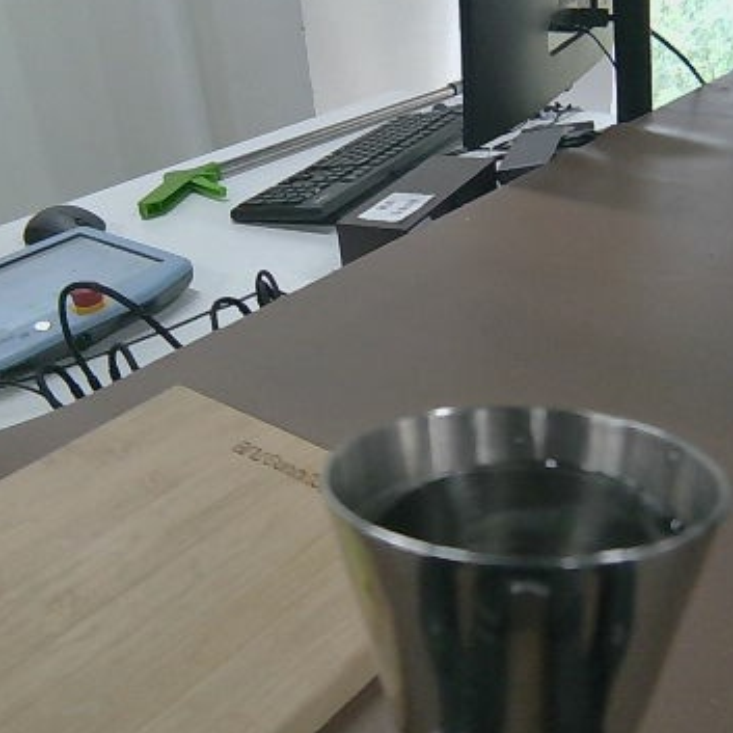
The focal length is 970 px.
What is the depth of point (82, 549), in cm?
44.2
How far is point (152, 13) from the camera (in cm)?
247.7
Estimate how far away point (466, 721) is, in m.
0.105
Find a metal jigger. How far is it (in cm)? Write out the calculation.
Location: (522, 586)
Edge pixels: (358, 596), (686, 596)
Size in pixels = 686 − 358 = 328 px
True size ≈ 3.6 cm
Depth = focal length × true size / size in pixels = 970 × 3.6 / 328 = 10.6 cm
